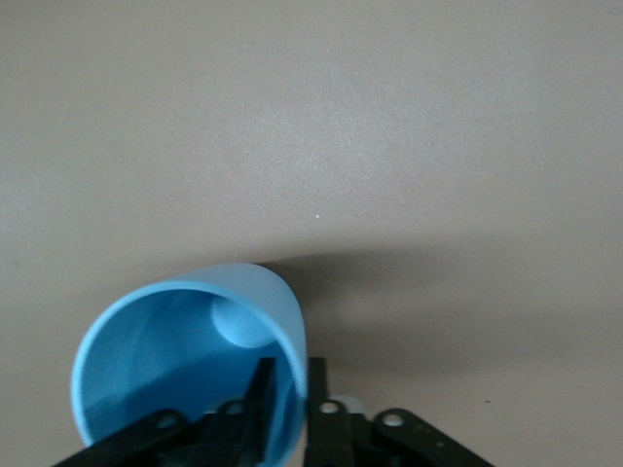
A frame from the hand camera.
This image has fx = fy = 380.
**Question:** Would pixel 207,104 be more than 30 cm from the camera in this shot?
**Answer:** nope

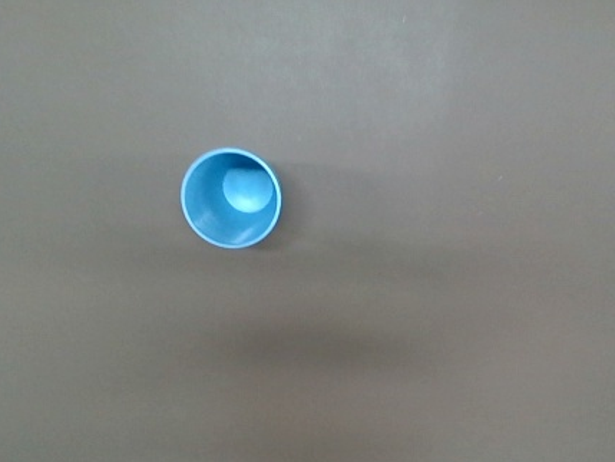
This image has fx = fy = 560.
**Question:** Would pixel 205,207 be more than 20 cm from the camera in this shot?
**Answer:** yep

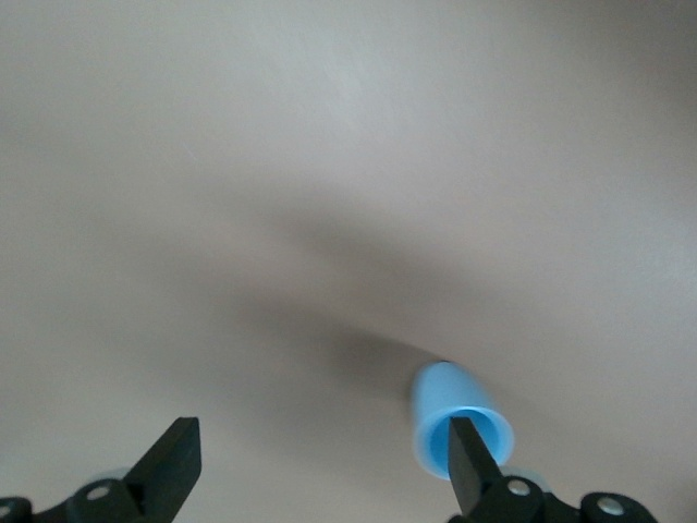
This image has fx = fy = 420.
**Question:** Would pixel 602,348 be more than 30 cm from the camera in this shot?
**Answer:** yep

